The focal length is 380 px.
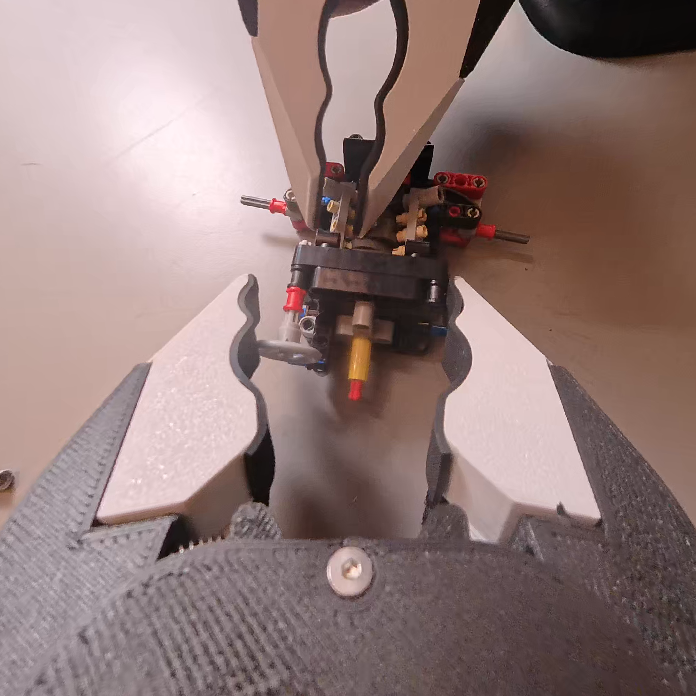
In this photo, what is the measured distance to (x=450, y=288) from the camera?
0.12 meters

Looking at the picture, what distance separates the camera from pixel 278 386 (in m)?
0.17

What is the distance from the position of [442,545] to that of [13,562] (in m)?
0.06

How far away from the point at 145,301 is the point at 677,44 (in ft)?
1.09

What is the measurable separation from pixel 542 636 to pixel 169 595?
1.79 inches

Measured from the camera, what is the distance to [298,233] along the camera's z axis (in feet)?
0.62

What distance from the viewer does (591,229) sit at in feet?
0.59

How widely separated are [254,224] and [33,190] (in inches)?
5.01

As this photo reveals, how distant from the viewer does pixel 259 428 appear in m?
0.08

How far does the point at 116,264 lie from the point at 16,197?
78 millimetres

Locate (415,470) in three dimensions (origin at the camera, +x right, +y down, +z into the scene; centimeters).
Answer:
(2.7, 4.8, 15.7)

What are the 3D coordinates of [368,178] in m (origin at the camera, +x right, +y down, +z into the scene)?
(0.007, -0.061, 0.129)

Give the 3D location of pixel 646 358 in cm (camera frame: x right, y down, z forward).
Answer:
(12.9, 0.3, 16.3)

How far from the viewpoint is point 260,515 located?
0.203 feet

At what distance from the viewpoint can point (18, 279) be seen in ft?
0.62

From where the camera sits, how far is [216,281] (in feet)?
0.60

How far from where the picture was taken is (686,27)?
7.82 inches
